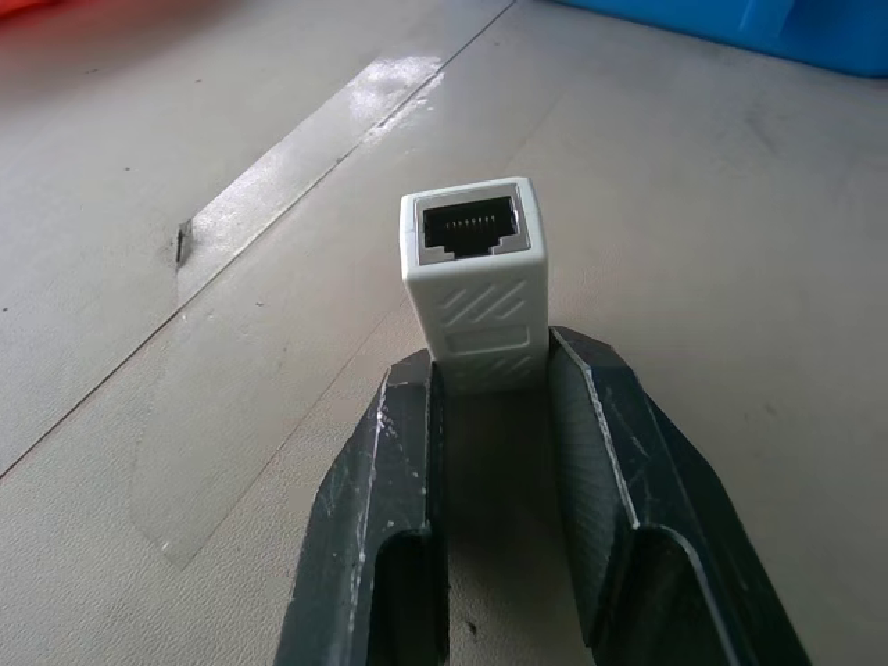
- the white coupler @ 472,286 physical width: 2.0cm
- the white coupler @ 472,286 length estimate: 3.5cm
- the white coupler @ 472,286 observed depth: 8.0cm
